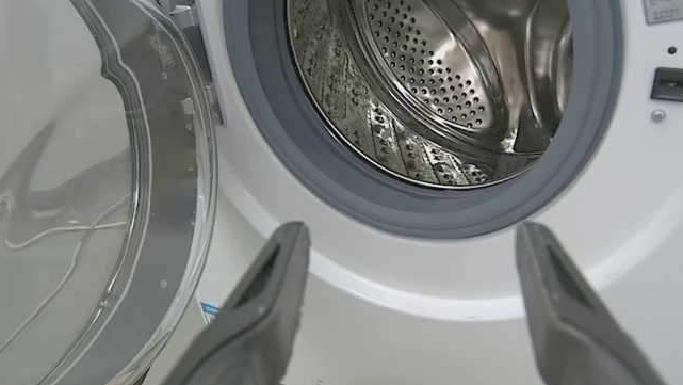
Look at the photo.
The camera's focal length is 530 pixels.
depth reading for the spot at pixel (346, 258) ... 56 cm
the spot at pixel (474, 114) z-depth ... 80 cm
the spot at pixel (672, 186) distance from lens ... 35 cm
